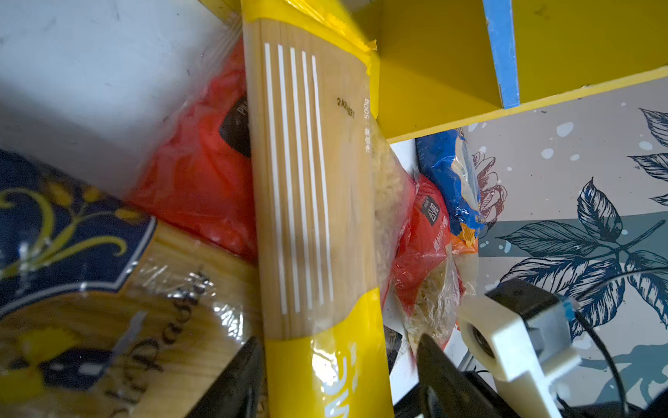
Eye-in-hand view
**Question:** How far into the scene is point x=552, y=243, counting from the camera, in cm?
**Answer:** Approximately 58.7 centimeters.

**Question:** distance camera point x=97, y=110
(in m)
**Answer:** The camera is 0.107 meters from point x=97, y=110.

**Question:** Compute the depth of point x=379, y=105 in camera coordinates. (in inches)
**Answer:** That's 11.4 inches.

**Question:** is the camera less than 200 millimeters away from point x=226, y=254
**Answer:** Yes

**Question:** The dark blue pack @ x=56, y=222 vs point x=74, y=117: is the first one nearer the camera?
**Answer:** Yes

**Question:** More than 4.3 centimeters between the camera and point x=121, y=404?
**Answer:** Yes

